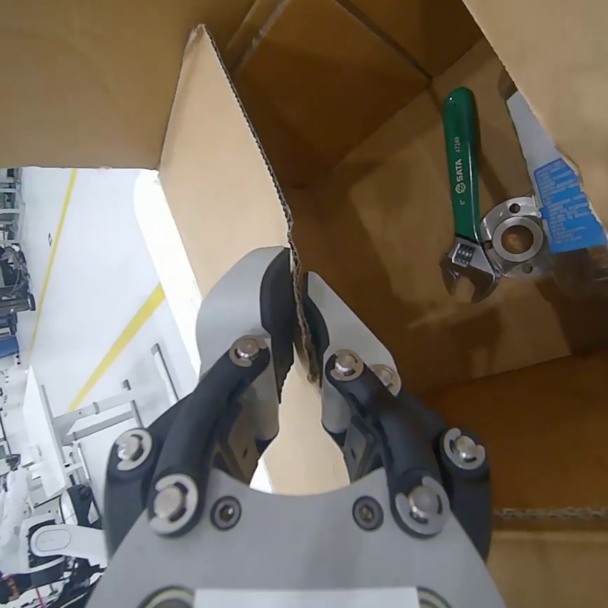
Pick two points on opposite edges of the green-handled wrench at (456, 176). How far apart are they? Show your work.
Actual size ≈ 15.3 cm
Endpoints: (445, 99), (476, 302)
Size in the image = √((476 − 445)² + (302 − 99)²) = 205 px
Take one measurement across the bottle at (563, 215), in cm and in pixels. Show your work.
Actual size ≈ 15.6 cm
Endpoints: (500, 77), (599, 294)
Size in the image = √((599 − 500)² + (294 − 77)²) = 239 px
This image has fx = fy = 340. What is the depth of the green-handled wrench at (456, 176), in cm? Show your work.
Distance from the camera = focal length × actual size / size in the image = 340 × 15.3 / 205 = 25.4 cm
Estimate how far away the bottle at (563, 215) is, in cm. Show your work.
Distance from the camera = focal length × actual size / size in the image = 340 × 15.6 / 239 = 22.2 cm
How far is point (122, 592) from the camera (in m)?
0.047
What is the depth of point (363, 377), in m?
0.085
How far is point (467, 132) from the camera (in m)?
0.232
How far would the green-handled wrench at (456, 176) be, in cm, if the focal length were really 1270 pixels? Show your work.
Distance from the camera = focal length × actual size / size in the image = 1270 × 15.3 / 205 = 94.8 cm
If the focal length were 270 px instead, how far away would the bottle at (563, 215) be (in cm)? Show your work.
Distance from the camera = focal length × actual size / size in the image = 270 × 15.6 / 239 = 17.6 cm
